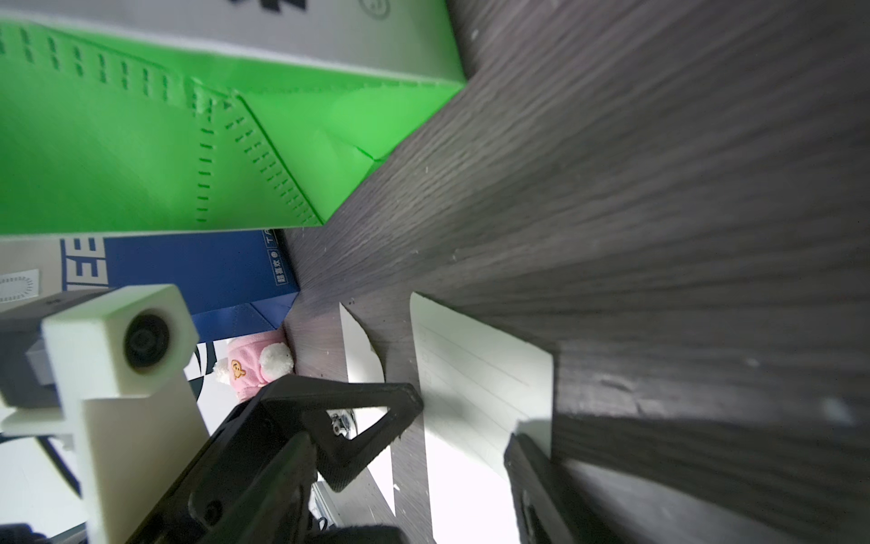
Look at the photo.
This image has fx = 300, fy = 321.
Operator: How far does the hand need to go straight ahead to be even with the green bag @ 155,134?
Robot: approximately 3.4cm
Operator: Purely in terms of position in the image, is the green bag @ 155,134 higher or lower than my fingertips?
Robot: higher
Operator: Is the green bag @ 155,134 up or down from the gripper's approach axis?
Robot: up
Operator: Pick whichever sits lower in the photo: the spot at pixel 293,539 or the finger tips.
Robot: the spot at pixel 293,539
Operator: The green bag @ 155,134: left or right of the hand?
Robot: left
